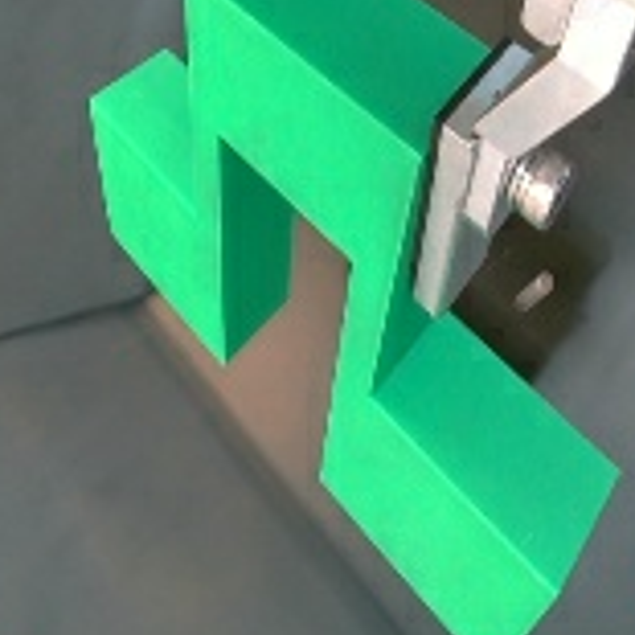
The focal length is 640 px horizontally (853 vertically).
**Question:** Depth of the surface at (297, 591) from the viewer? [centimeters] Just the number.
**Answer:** 45.3

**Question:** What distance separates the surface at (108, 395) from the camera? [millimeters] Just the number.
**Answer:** 502

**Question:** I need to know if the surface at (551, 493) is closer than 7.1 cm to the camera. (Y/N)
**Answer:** N

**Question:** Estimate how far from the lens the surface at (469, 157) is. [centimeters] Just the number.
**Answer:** 10.1

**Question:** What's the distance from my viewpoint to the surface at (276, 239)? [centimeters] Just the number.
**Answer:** 18.9

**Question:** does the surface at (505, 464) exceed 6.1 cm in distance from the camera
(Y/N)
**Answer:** Y

